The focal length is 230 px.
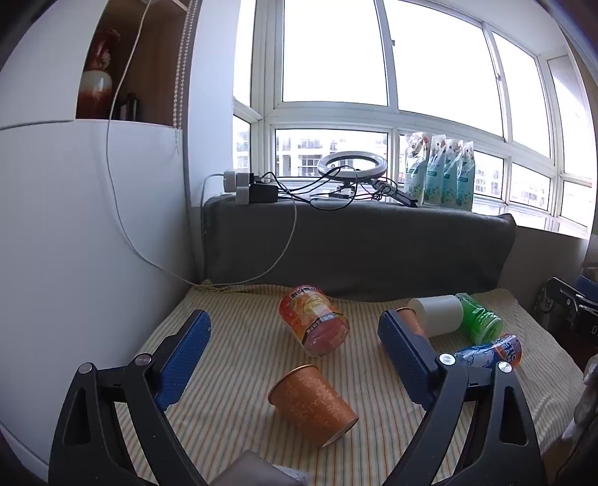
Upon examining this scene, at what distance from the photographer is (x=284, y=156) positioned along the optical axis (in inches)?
47.90

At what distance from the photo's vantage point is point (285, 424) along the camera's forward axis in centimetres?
21.1

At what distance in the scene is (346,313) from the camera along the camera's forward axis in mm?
432

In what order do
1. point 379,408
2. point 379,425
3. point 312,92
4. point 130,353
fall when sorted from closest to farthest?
1. point 379,425
2. point 379,408
3. point 130,353
4. point 312,92

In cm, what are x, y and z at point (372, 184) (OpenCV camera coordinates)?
(22.7, -18.7, 63.3)

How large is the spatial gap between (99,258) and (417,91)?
1.543m

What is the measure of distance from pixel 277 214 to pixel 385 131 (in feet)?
3.166

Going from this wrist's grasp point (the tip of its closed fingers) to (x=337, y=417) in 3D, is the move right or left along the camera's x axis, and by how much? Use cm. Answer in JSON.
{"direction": "right", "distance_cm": 4.1}

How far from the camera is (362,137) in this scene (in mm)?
1125

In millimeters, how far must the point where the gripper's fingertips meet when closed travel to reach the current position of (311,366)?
145

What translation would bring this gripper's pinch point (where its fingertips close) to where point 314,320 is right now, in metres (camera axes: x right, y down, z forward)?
(0.027, 0.064, 0.175)

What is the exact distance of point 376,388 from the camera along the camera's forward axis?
0.842ft

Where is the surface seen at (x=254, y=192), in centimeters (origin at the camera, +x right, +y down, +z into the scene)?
(-9.0, -12.5, 49.9)

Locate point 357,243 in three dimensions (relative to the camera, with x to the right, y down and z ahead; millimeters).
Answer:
(135, -11, 480)

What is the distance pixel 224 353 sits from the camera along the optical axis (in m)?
0.327

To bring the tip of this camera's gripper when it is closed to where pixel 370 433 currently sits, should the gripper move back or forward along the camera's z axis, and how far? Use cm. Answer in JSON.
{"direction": "forward", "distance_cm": 6.0}

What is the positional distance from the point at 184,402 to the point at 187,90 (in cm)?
63.6

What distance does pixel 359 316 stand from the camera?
1.376ft

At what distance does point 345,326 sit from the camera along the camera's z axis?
1.065ft

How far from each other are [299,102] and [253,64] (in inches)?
14.18

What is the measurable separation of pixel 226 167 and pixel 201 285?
41.4 centimetres

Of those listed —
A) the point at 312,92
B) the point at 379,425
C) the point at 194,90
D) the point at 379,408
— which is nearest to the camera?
the point at 379,425

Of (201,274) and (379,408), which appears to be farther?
(201,274)

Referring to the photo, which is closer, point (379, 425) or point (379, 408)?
point (379, 425)

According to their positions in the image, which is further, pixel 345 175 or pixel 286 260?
pixel 345 175

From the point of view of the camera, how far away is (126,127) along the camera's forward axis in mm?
281

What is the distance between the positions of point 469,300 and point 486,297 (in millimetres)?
149
